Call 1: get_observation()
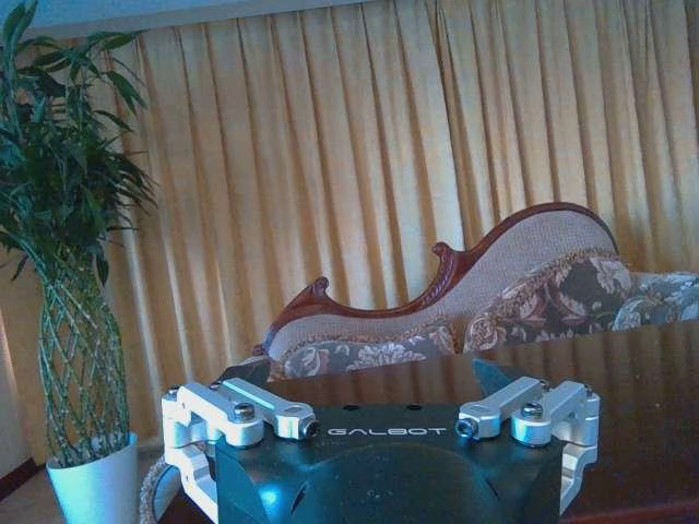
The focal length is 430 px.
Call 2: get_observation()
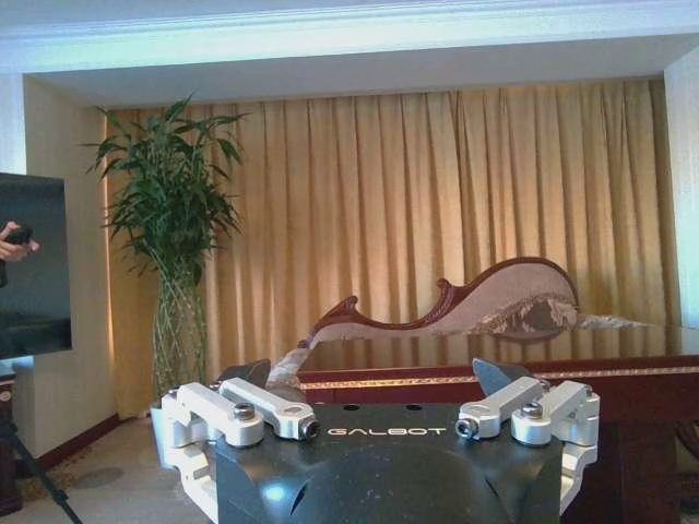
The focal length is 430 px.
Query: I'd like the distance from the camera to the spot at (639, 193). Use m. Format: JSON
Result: {"value_m": 3.20}
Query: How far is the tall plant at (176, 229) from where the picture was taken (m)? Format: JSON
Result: {"value_m": 2.44}
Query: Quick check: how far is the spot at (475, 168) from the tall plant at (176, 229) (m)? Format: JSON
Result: {"value_m": 2.14}
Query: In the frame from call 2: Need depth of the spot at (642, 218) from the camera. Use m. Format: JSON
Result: {"value_m": 3.20}
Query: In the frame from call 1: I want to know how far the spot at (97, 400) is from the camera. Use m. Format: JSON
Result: {"value_m": 1.89}
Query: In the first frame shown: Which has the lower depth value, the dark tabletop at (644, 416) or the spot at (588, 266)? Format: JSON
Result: {"value": "dark tabletop at (644, 416)"}
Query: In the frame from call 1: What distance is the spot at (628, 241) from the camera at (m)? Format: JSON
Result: {"value_m": 2.56}
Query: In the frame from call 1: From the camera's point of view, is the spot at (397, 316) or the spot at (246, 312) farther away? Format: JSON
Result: {"value": "spot at (246, 312)"}
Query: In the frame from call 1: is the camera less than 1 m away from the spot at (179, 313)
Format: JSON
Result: {"value": false}
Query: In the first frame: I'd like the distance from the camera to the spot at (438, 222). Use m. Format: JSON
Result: {"value_m": 2.47}
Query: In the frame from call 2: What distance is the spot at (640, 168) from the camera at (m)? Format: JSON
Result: {"value_m": 3.20}
